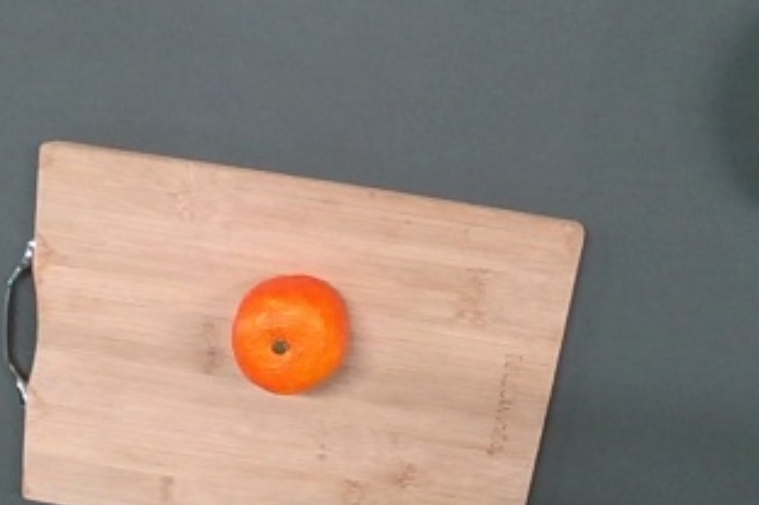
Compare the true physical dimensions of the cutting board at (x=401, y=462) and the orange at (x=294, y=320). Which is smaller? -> the orange
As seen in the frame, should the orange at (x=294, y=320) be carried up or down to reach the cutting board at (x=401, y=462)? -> down
